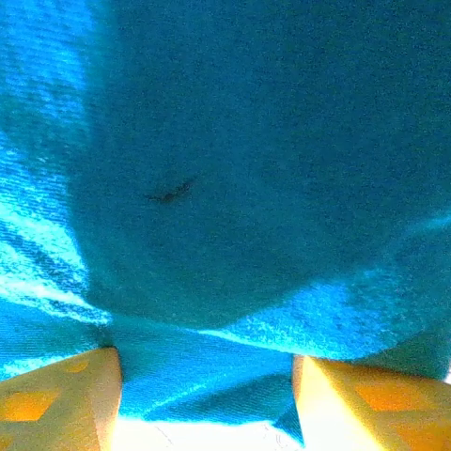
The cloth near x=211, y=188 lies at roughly 6.6 cm from the camera.
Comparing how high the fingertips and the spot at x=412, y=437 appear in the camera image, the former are higher.
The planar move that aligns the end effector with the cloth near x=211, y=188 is 0.0 cm to the right and 5.0 cm up.
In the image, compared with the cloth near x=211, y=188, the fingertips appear lower.
